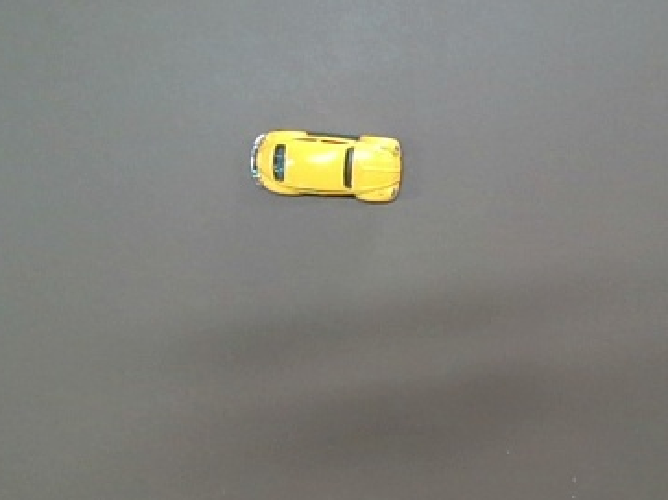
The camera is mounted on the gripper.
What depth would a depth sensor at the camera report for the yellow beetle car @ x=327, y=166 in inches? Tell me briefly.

About 20.1 in from the camera.

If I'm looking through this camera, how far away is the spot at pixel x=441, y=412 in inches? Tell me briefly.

Maybe 22.3 in.

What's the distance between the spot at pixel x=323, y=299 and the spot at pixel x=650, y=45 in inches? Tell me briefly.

Best guess: 12.1 in.

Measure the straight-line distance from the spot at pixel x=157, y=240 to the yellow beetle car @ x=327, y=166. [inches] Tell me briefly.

Estimated: 5.9 in.

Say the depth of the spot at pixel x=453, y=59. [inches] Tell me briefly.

That's 20.7 in.

